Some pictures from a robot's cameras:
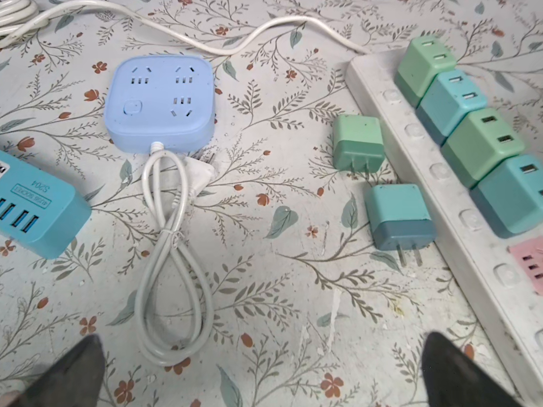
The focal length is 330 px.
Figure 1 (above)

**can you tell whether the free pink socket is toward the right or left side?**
right

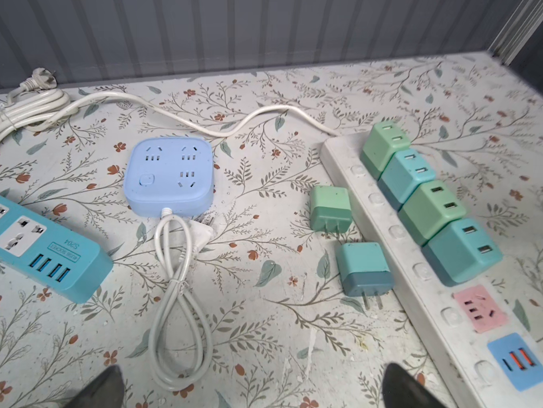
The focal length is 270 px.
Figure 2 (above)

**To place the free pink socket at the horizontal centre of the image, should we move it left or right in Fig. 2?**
left

